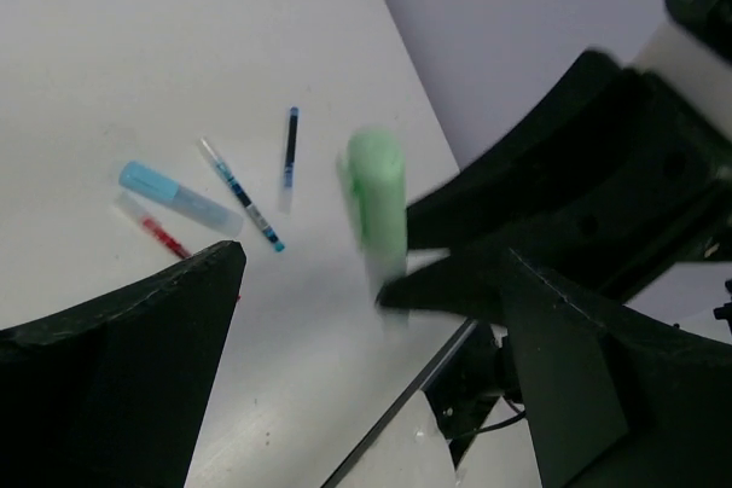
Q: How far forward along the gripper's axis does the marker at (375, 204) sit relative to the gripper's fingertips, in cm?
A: 1.1
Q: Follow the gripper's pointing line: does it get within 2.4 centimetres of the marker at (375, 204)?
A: yes
